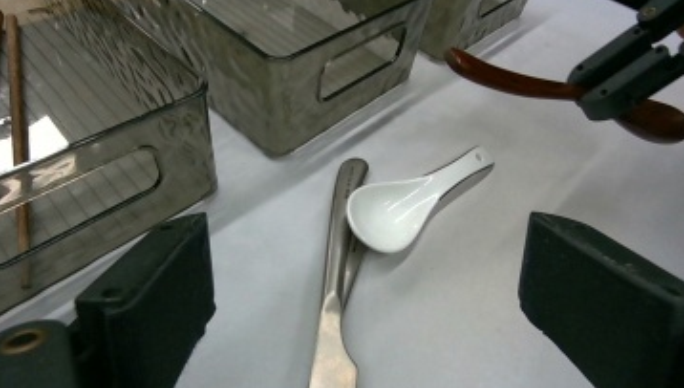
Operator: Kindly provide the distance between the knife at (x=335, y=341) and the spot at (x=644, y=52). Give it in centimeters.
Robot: approximately 21.2 cm
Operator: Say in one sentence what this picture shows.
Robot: It shows a gripper's view of utensils on a white surface beside translucent grey bins, with a second gripper holding a brown utensil.
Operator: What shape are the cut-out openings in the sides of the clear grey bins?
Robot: They are long slots with rounded corners.
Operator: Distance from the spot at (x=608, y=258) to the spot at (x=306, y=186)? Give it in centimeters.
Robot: approximately 20.5 cm
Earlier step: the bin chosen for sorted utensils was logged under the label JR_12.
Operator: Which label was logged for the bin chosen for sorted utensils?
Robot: The bin was logged under the label JR_12.
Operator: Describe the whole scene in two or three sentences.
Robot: A white spoon and a metal knife lie together on a pale surface, with see-through grey bins behind them. Dark gripper jaws reach in from the lower left and right. At the upper right, another dark gripper holds a reddish-brown utensil.
